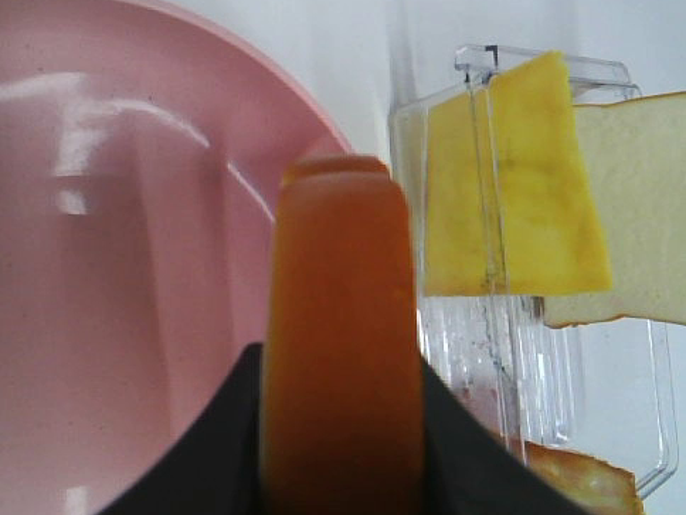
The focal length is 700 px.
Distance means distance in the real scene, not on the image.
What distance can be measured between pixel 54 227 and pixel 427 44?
0.618 feet

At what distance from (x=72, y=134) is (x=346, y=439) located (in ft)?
0.464

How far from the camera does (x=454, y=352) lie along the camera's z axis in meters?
0.286

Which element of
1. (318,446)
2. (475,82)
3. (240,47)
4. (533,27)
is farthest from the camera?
(533,27)

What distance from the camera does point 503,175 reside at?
0.248 m

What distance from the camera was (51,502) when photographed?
0.184 m

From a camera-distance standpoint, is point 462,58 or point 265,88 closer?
point 265,88

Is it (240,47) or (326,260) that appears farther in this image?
(240,47)

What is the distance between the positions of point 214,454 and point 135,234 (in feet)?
0.421

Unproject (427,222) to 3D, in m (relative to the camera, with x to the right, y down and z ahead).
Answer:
(0.035, -0.015, 0.289)

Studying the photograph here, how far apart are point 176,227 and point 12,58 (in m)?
0.065

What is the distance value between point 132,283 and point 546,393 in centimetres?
24.5

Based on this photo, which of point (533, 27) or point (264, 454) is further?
point (533, 27)

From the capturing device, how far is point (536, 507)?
0.241 feet

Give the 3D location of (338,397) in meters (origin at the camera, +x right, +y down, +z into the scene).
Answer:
(-0.001, 0.016, 0.081)

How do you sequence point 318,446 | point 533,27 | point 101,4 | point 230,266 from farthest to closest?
1. point 533,27
2. point 230,266
3. point 101,4
4. point 318,446

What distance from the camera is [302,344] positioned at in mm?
82

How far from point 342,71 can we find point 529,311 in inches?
6.40

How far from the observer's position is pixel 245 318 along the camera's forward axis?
0.225 m

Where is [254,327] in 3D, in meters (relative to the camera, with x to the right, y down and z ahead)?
(-0.029, 0.022, 0.227)

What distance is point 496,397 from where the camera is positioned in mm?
265

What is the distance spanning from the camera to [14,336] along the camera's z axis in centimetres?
17.7

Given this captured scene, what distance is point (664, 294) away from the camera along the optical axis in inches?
12.59
